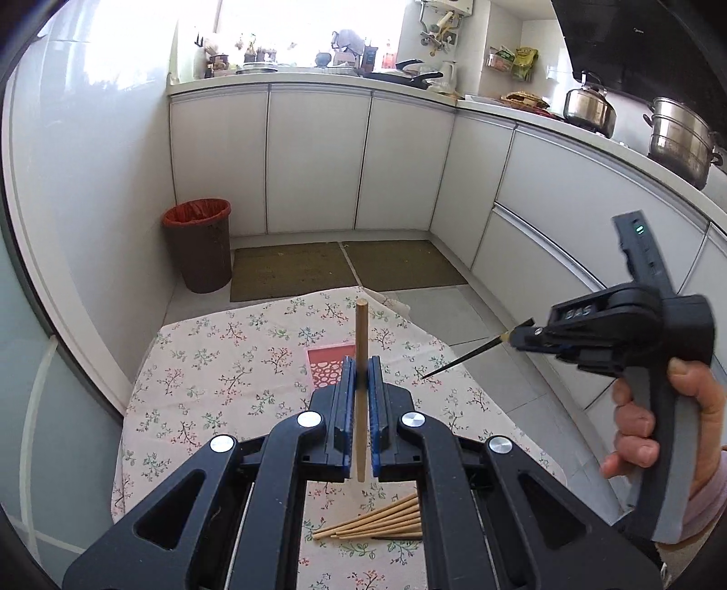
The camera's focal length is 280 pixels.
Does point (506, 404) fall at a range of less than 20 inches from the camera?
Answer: nope
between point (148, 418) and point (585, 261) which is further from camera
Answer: point (585, 261)
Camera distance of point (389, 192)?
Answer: around 48.0 inches
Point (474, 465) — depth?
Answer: around 2.5 inches
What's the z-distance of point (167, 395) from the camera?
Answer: around 14.2 inches
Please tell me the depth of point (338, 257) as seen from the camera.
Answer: around 48.9 inches
